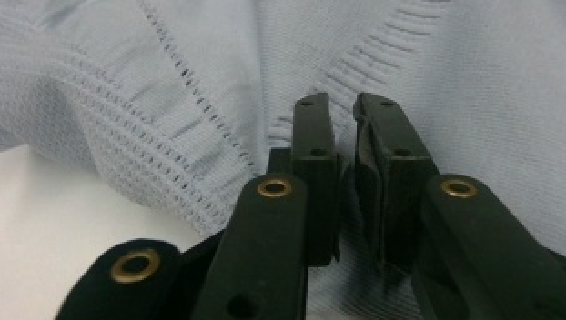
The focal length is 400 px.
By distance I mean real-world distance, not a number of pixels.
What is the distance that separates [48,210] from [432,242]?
0.156 metres

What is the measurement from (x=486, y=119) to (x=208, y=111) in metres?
0.075

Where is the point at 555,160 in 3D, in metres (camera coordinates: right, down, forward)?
(0.066, 0.000, 0.090)

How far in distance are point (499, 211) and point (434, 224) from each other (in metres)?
0.011

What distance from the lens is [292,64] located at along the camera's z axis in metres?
0.121

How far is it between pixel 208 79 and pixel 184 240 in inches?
2.14

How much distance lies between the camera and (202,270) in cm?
6.9

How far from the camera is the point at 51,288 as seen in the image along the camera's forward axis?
0.490ft

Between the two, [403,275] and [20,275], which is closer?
[403,275]

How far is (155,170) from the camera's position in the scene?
0.343ft

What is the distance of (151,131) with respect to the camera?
107mm

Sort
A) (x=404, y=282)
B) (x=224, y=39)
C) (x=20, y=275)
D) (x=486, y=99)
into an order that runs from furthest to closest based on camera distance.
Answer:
(x=20, y=275) > (x=224, y=39) > (x=486, y=99) > (x=404, y=282)

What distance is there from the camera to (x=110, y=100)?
0.110 m

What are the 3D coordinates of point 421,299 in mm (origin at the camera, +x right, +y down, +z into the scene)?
(26, 26, 74)

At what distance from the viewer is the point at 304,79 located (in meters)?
0.118

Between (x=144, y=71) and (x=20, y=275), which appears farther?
(x=20, y=275)

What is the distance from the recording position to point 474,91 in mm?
105

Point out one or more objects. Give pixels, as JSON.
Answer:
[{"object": "knit", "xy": [512, 62]}]
